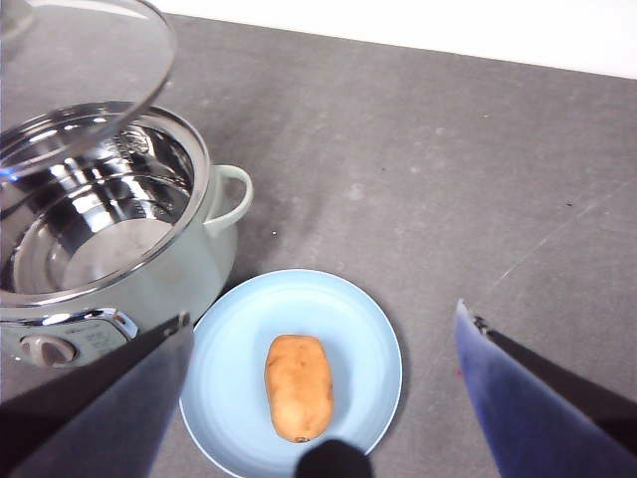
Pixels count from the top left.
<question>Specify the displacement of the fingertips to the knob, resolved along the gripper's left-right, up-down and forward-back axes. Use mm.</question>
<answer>left by 220 millimeters, down by 140 millimeters, forward by 185 millimeters</answer>
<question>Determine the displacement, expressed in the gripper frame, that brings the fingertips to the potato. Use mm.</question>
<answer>left by 24 millimeters, down by 161 millimeters, forward by 190 millimeters</answer>
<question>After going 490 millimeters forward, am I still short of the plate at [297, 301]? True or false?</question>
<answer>false</answer>
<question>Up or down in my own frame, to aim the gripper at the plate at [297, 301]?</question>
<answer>down</answer>
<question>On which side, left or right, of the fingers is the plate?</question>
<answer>left</answer>
